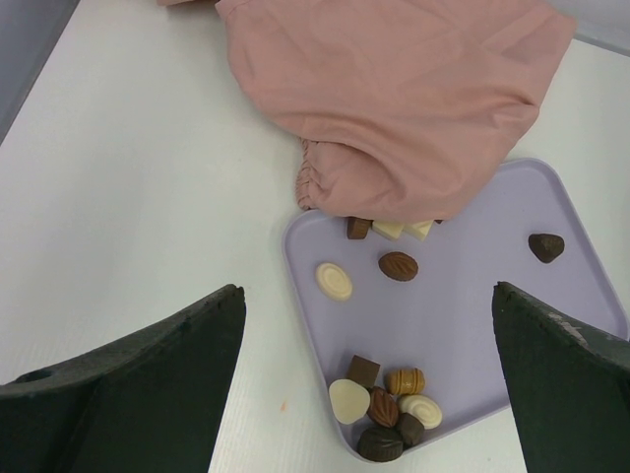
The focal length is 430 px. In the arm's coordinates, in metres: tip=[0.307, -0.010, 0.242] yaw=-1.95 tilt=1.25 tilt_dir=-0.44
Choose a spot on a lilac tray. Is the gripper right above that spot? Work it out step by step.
Lilac tray: at (416, 322)
Going straight down, the gripper lands at: (316, 354)
Gap right in the picture ≈ 0.090 m
Gap up in the picture ≈ 0.029 m
Picture right, in the arm's axes = (cos(yaw), sin(yaw)) = (cos(-1.95), sin(-1.95)) = (-0.370, -0.929)
Picture up, in the arm's axes = (-sin(yaw), cos(yaw)) = (0.929, -0.370)
Move = gap right × picture right + gap up × picture up = 0.090 × (-0.370, -0.929) + 0.029 × (0.929, -0.370) = (-0.006, -0.094) m
Target = tip + move = (0.307, -0.010) + (-0.006, -0.094) = (0.301, -0.104) m
Distance to move = √((-0.006)² + (-0.094)²) = 0.094 m
Lined up (within 0.02 m)? 0.094 ≥ 0.02, so no
